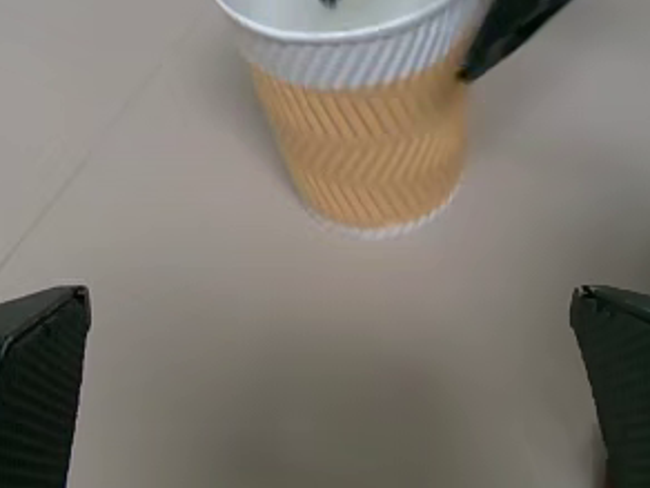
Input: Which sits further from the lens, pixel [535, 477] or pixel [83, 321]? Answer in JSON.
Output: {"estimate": "pixel [535, 477]"}
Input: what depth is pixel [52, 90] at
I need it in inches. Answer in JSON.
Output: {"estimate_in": 14.1}
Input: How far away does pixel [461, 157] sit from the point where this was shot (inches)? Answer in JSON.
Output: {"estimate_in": 11.1}
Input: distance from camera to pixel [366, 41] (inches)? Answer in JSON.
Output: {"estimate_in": 8.6}
